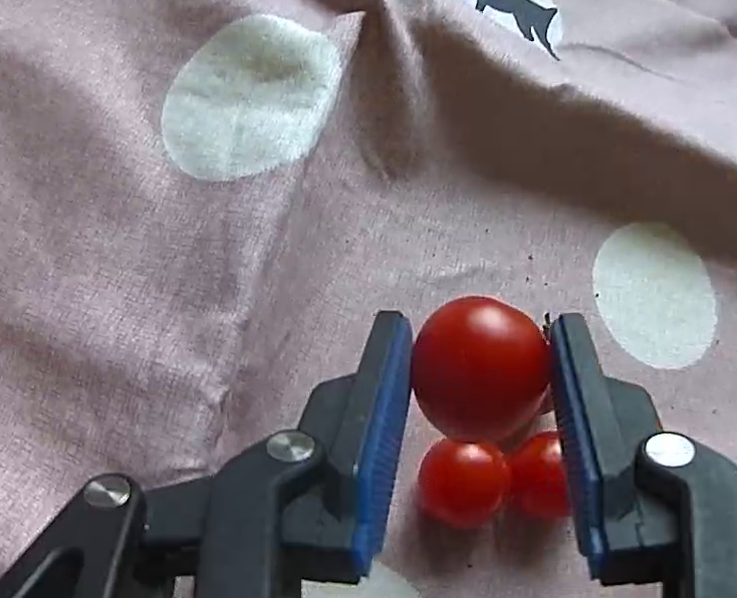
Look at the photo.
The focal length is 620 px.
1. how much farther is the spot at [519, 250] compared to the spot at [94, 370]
3.0 in
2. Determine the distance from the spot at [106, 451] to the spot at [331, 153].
4.9 in
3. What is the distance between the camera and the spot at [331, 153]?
8.3 in
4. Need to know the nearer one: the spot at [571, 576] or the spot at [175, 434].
the spot at [175, 434]
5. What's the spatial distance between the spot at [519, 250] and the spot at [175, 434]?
5.8 in
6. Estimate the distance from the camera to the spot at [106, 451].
5.8 in
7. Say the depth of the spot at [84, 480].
5.7 in
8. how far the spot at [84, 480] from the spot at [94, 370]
1.2 in
